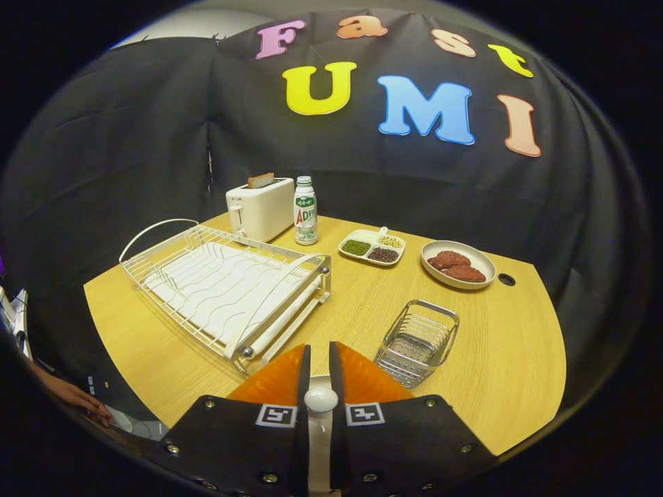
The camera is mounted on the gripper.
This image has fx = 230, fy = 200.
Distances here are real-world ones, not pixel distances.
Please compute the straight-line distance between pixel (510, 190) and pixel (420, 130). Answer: approx. 41.6 cm
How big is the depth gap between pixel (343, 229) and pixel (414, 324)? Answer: approx. 40.5 cm
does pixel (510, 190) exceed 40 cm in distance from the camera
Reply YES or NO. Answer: YES
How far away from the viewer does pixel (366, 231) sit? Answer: approx. 66.5 cm
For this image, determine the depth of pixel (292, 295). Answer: approx. 29.2 cm
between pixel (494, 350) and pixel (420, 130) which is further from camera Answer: pixel (420, 130)
